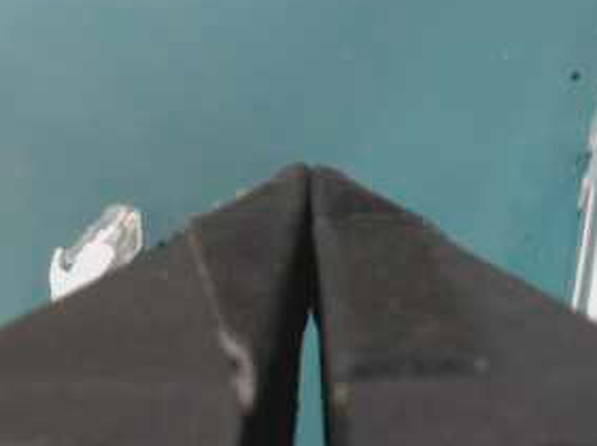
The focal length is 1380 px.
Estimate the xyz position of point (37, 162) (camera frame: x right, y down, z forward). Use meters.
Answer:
(-0.057, -0.013, 0.302)

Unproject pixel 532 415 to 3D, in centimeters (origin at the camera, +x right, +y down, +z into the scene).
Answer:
(1.4, 1.1, 8.0)

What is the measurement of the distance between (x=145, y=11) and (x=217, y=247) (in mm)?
231

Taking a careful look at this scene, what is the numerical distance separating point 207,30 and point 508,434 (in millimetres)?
263

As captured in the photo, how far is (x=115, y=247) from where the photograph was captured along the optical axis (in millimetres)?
279

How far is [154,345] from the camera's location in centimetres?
8.9

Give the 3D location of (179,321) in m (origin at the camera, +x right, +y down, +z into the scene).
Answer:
(-0.008, 0.007, 0.094)

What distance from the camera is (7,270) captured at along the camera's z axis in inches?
11.14

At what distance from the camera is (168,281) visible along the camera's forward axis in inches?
4.05

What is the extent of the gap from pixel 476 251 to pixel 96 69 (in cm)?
9.8

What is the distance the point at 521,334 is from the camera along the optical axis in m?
0.091

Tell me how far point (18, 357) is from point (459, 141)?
24.0 cm

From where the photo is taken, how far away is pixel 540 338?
0.297 ft

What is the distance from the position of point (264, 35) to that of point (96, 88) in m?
0.044

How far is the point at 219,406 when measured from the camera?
0.260ft

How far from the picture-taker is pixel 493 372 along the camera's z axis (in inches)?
3.35

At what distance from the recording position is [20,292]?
11.01 inches

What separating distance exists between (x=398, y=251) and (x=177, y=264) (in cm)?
1.8
